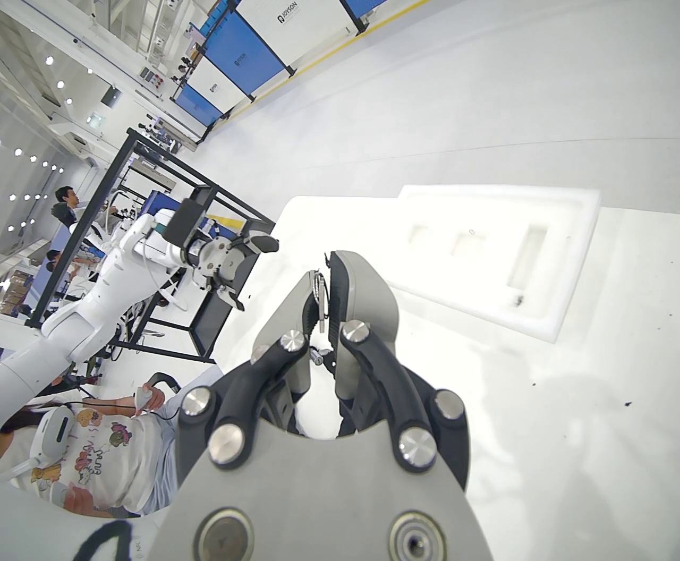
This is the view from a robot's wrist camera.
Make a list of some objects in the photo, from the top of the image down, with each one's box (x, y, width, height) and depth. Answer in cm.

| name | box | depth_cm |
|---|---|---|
| white partition panel | [236, 0, 118, 65] | 287.1 |
| blue partition panel | [205, 13, 79, 82] | 339.7 |
| white partition panel | [187, 57, 58, 56] | 420.3 |
| blue partition panel | [175, 84, 47, 42] | 479.9 |
| black metal frame rack | [26, 129, 249, 234] | 134.0 |
| white partition panel | [378, 185, 222, 158] | 34.5 |

